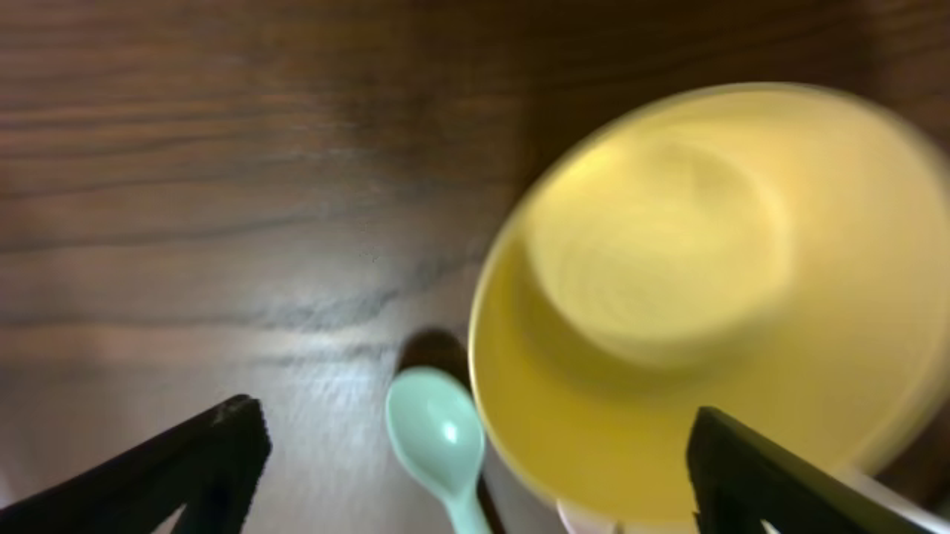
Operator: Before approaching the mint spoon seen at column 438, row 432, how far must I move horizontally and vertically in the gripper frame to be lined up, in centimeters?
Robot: left: 1.1 and down: 5.1
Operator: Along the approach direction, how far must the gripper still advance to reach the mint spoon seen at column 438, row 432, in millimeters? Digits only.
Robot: 56
